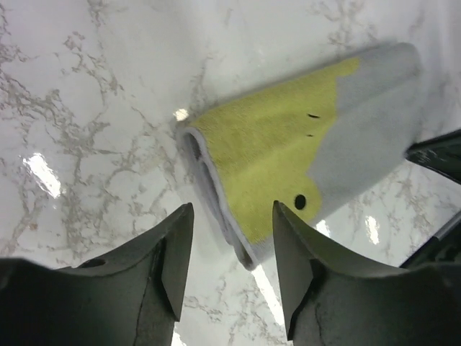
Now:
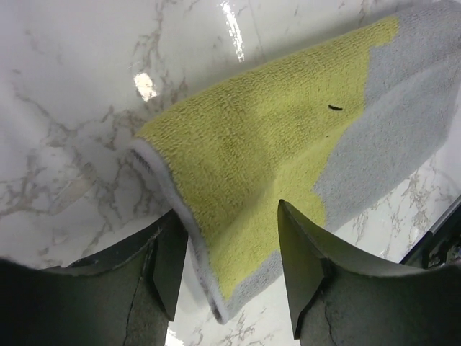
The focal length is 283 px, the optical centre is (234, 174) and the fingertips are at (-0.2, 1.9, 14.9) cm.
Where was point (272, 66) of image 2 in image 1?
[266, 91]
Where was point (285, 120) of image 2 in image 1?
[275, 122]
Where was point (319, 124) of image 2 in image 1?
[302, 126]
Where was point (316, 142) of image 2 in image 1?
[301, 138]
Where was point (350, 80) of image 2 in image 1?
[322, 98]
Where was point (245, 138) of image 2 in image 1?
[246, 130]
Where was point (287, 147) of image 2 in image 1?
[278, 139]
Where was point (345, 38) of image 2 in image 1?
[318, 72]
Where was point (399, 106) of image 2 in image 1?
[371, 117]
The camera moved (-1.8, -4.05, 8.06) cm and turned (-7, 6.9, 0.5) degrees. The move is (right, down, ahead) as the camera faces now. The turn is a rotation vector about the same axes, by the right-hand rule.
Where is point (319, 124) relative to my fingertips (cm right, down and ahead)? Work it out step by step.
In image 1: (302, 126)
Lens distortion: small
With the camera's turn undone = (302, 126) rotated by (7, -6.9, -0.5) degrees = (268, 90)
Parallax in x = 268 − 319 = -51 px
Pixels from centre = 268 − 234 = 34 px
Depth = (focal length × move right − pixels from centre × move ahead) ÷ parallax = (283 × (-1.8) − 34 × 8.06) ÷ (-51) = (-509.4 − 274.04) ÷ (-51) = -783.44 ÷ (-51) = 15.4 cm
Right of the camera = (x − centre x) × depth ÷ focal length = (319 − 234) × 15.4 ÷ 283 = 4.6 cm
Down from the camera = (y − centre y) × depth ÷ focal length = (124 − 174) × 15.4 ÷ 283 = -2.7 cm
From the fingertips = (right, down, depth) − fingertips = (4.6, -2.7, 15.4) − (-0.2, 1.9, 14.9) = (4.8, -4.6, 0.5) cm
Between the fingers? no
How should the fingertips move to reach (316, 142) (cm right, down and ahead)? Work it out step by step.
In image 1: (301, 138)
Lens distortion: small
With the camera's turn undone = (301, 138) rotated by (7, -6.9, -0.5) degrees = (266, 103)
Parallax in x = 266 − 316 = -50 px
Pixels from centre = 266 − 234 = 32 px
Depth = (focal length × move right − pixels from centre × move ahead) ÷ parallax = (283 × (-1.8) − 32 × 8.06) ÷ (-50) = (-509.4 − 257.92) ÷ (-50) = -767.32 ÷ (-50) = 15.3 cm
Right of the camera = (x − centre x) × depth ÷ focal length = (316 − 234) × 15.3 ÷ 283 = 4.4 cm
Down from the camera = (y − centre y) × depth ÷ focal length = (142 − 174) × 15.3 ÷ 283 = -1.7 cm
From the fingertips = (right, down, depth) − fingertips = (4.4, -1.7, 15.3) − (-0.2, 1.9, 14.9) = (4.6, -3.6, 0.4) cm
Between the fingers? no
